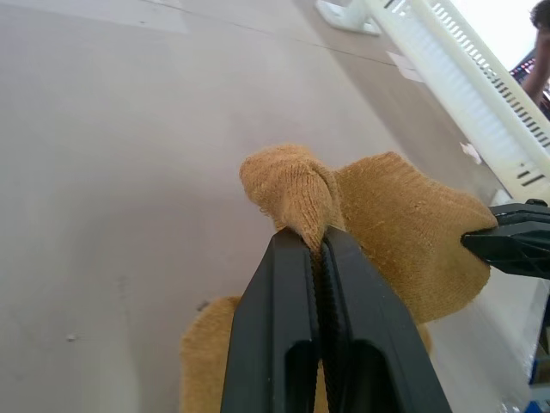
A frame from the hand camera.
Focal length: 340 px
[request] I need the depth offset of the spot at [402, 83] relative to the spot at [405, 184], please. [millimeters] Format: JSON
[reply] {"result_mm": 357}
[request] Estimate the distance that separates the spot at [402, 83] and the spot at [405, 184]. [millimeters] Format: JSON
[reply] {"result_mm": 420}
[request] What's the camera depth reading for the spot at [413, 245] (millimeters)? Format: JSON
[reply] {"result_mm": 144}
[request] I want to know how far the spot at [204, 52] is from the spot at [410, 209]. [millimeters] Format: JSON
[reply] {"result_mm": 191}
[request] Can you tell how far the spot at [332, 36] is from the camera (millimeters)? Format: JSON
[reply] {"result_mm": 431}
